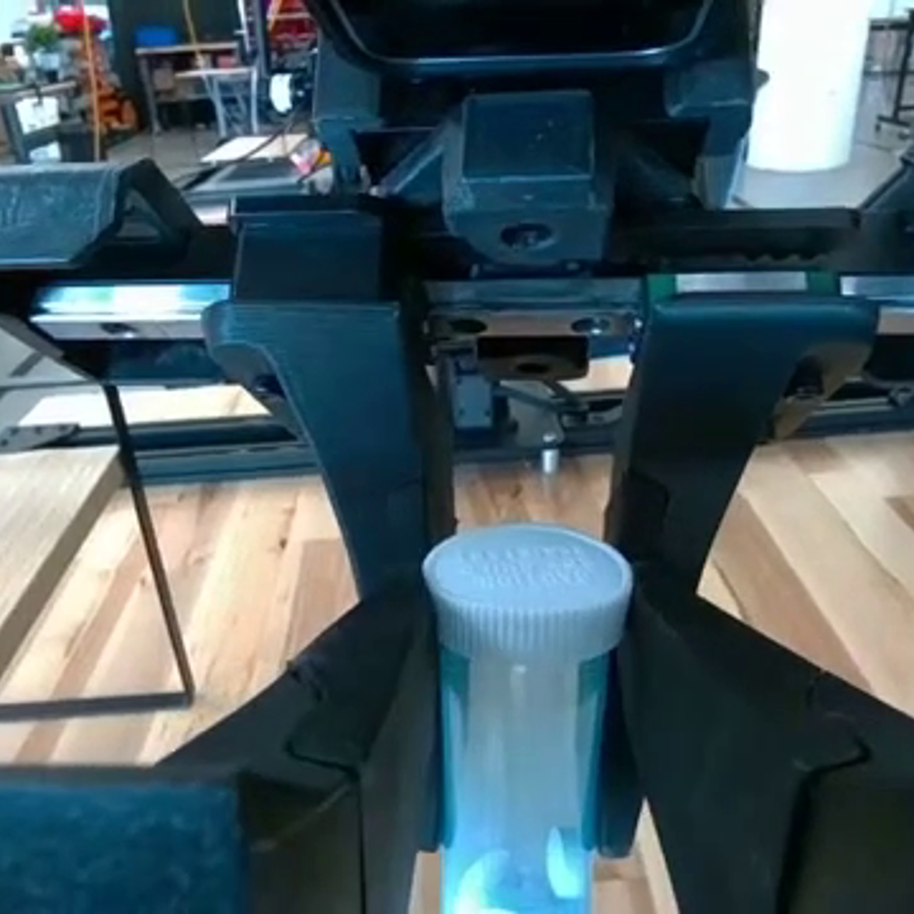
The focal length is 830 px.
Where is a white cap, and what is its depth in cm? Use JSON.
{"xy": [529, 585], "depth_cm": 9.7}
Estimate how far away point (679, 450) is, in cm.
12.4
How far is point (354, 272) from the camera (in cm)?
11.6
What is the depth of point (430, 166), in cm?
11.7
